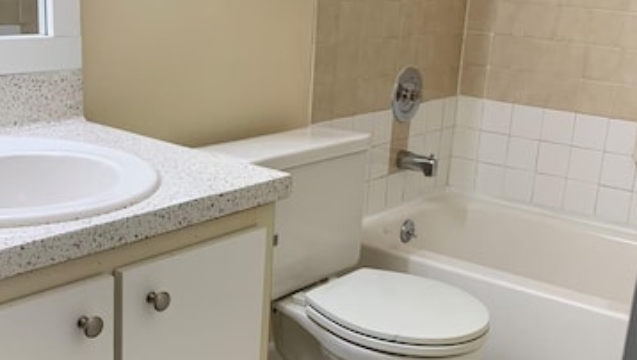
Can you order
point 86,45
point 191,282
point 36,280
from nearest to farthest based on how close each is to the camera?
point 36,280 → point 191,282 → point 86,45

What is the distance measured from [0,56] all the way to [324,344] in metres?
0.95

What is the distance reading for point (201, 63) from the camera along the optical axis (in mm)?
2119

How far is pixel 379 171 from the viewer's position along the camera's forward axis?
112 inches

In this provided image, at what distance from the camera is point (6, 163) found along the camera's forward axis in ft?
5.14

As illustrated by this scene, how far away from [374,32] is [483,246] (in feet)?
2.93

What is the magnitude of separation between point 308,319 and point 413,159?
0.91 meters

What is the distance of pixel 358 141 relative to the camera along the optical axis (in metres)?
2.26

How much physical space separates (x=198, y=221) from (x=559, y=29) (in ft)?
6.16

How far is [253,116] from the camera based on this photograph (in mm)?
2318

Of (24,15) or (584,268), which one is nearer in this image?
(24,15)

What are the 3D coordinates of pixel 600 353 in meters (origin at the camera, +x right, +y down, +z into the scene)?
(0.74, 0.46, 2.34)

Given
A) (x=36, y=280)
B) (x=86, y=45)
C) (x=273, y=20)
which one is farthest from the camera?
(x=273, y=20)

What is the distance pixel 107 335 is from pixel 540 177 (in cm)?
206

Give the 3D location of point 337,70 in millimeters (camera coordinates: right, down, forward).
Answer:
(53, -312, 2572)

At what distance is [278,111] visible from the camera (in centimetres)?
239

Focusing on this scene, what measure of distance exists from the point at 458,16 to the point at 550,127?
0.49m

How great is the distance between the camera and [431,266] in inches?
102

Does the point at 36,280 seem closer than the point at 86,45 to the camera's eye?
Yes

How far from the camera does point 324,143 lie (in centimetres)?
218

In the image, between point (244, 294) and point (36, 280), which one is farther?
point (244, 294)

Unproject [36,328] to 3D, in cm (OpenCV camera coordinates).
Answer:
(-40, 21, 124)

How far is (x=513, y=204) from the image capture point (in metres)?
3.13
